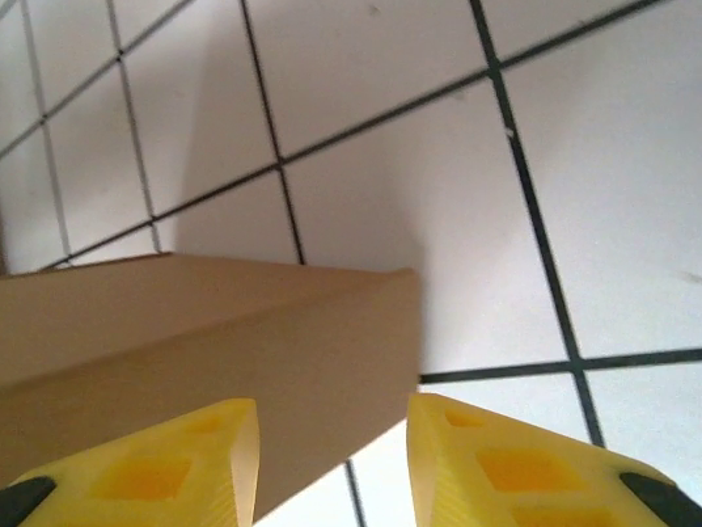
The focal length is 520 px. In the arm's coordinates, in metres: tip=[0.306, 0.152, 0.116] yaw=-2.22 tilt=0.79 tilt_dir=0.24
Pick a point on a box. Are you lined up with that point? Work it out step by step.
Box: at (138, 321)
Going straight down, the gripper lands at: (516, 333)
Gap right in the image ~ -0.062 m
Gap up in the image ~ 0.013 m
Image right, in the arm's axes = (cos(yaw), sin(yaw)) = (cos(-2.22), sin(-2.22)) = (-0.605, -0.797)
Image up, in the arm's axes = (-sin(yaw), cos(yaw)) = (0.797, -0.605)
Move = gap right * image right + gap up * image up = -0.062 * (-0.605, -0.797) + 0.013 * (0.797, -0.605) = (0.048, 0.042) m
Goal = tip + move = (0.306, 0.152) + (0.048, 0.042) = (0.354, 0.194) m
Length of the move = sqrt(0.048**2 + 0.042**2) = 0.064 m
Lined up (within 0.02 m)? 0.064 >= 0.02, so no
